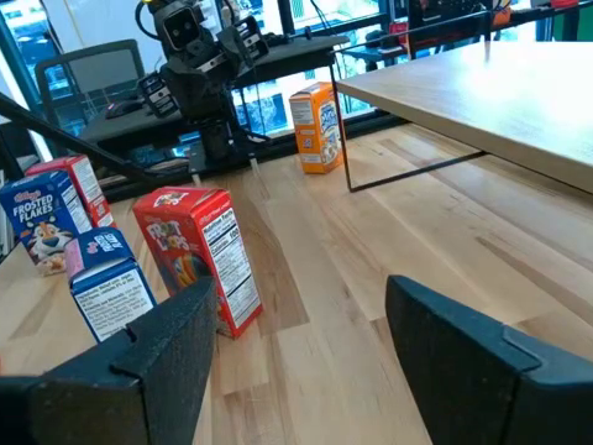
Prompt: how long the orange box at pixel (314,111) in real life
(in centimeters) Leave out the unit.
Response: 12.8

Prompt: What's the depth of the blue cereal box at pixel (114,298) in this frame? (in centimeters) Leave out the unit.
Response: 23.7

